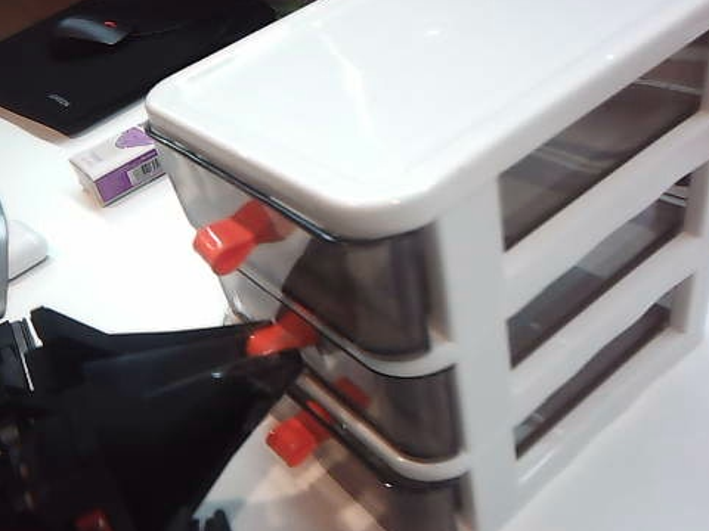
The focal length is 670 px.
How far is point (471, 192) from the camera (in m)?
0.16
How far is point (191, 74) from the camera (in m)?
0.25
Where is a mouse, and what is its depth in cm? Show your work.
Pixel: (79, 34)
Edges: (91, 16), (91, 53)
Apparent size = 53 − 16 = 37 px
Actual size ≈ 4.2 cm
Depth = focal length × actual size / apparent size = 670 × 4.2 / 37 = 76.1 cm
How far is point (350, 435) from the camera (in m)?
0.24
